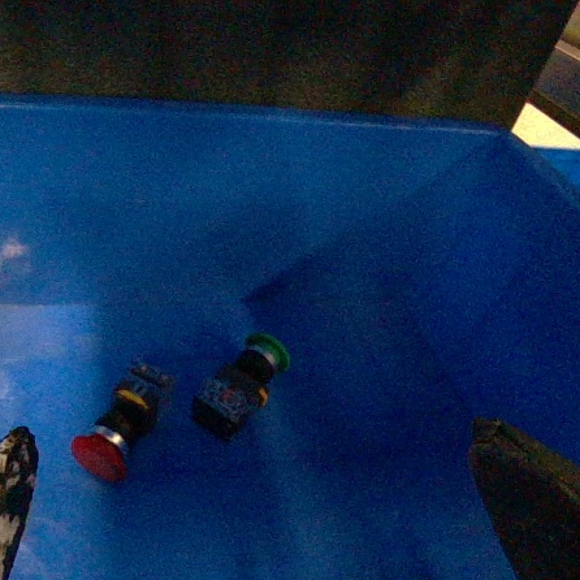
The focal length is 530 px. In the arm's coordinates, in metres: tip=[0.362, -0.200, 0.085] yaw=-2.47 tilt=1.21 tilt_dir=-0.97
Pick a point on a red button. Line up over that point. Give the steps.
Red button: pixel (117, 427)
Where the gripper would land: below the image
Offset right in the image ≈ -0.030 m
Offset up in the image ≈ 0.105 m
Image right, in the arm's axes = (cos(yaw), sin(yaw)) = (cos(-2.47), sin(-2.47)) = (-0.783, -0.622)
Image up, in the arm's axes = (-sin(yaw), cos(yaw)) = (0.622, -0.783)
Move = offset right × image right + offset up × image up = -0.030 × (-0.783, -0.622) + 0.105 × (0.622, -0.783) = (0.089, -0.064) m
Target = tip + move = (0.362, -0.200) + (0.089, -0.064) = (0.451, -0.264) m
Distance to move = √(0.089² + (-0.064)²) = 0.110 m
Lined up already (within 0.02 m)? 0.110 ≥ 0.02, so no
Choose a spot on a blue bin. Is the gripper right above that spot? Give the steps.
Blue bin: pixel (112, 221)
Where the gripper would land: below the image
Offset right in the image ≈ -0.049 m
Offset up in the image ≈ 0.245 m
Image right, in the arm's axes = (cos(yaw), sin(yaw)) = (cos(-2.47), sin(-2.47)) = (-0.783, -0.622)
Image up, in the arm's axes = (-sin(yaw), cos(yaw)) = (0.622, -0.783)
Move = offset right × image right + offset up × image up = -0.049 × (-0.783, -0.622) + 0.245 × (0.622, -0.783) = (0.191, -0.161) m
Target = tip + move = (0.362, -0.200) + (0.191, -0.161) = (0.553, -0.361) m
Distance to move = √(0.191² + (-0.161)²) = 0.250 m
Lined up (within 0.02 m)? 0.250 ≥ 0.02, so no
